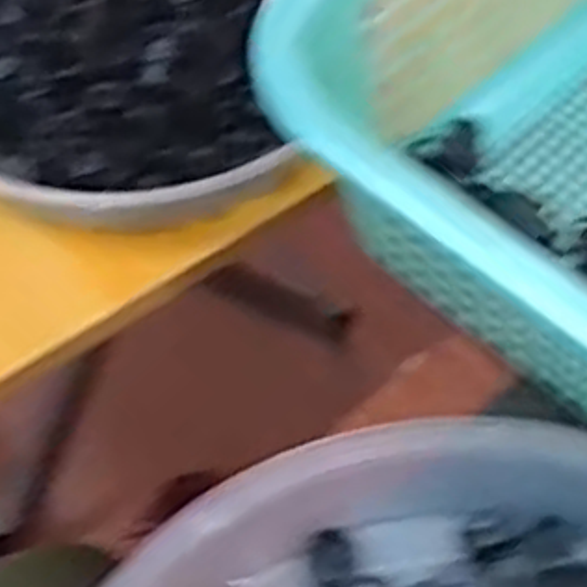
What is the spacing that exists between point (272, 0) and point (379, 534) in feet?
0.562

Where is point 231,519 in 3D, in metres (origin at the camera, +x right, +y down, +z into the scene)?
(-0.017, 0.063, 0.334)

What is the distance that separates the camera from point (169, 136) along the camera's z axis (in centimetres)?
48.5

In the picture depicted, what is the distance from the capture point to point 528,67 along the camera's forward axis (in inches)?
19.10

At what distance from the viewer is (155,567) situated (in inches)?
12.83

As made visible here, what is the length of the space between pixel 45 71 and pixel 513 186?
199 millimetres

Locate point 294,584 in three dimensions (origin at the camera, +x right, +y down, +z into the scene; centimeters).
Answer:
(0.1, 8.5, 35.1)

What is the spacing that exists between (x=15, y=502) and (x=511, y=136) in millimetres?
488

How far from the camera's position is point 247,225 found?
49.8 cm

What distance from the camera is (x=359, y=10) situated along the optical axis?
1.316ft

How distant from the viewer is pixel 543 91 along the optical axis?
1.568ft

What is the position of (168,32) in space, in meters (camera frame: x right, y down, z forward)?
(-0.052, -0.109, 0.490)

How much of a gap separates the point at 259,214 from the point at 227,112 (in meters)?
0.045

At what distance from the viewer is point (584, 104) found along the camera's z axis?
47.2 cm

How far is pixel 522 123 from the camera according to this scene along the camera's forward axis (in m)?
0.468

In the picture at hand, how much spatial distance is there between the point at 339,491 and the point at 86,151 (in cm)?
20.2

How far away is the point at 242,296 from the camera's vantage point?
936 millimetres
